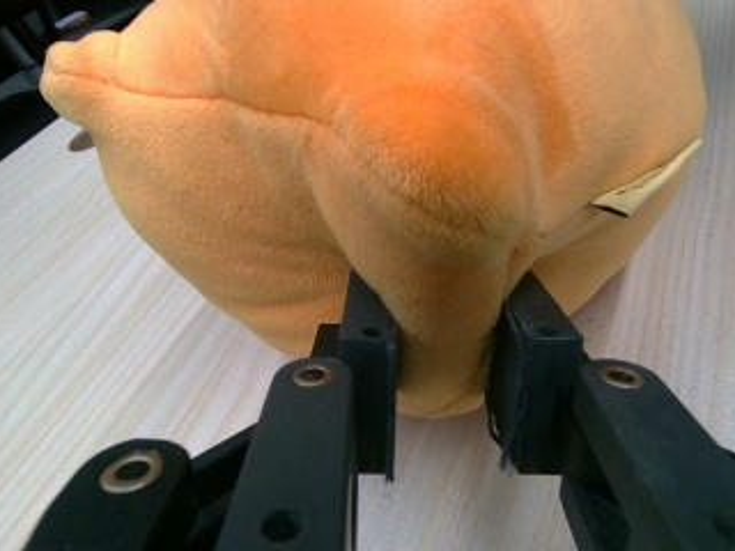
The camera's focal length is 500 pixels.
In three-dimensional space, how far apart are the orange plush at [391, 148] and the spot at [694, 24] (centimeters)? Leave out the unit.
23.4
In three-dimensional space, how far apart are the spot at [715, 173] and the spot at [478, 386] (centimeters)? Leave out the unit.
12.7
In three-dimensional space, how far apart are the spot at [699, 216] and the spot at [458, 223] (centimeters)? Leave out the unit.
12.1
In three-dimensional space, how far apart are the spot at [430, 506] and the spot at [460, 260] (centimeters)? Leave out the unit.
7.5
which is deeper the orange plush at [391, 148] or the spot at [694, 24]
spot at [694, 24]
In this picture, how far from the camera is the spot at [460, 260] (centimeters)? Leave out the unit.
7.2
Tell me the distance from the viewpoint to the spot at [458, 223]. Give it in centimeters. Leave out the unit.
6.8
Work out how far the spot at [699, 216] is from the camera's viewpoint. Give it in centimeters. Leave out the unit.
14.8
